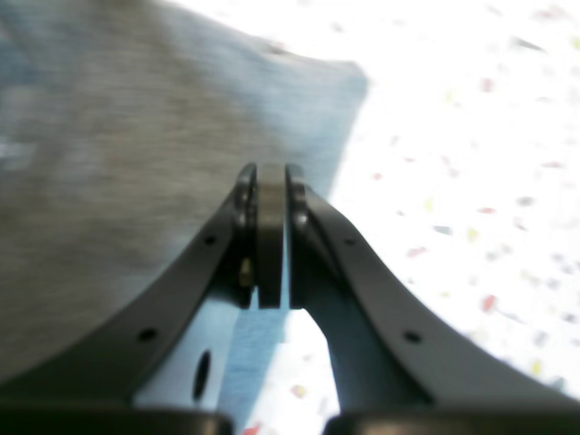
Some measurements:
Point to the speckled table, then give the depth in centimetres.
(494, 182), 22.3 centimeters

Which of these is closer to the viewer: pixel (340, 245) or pixel (556, 171)?
Pixel (340, 245)

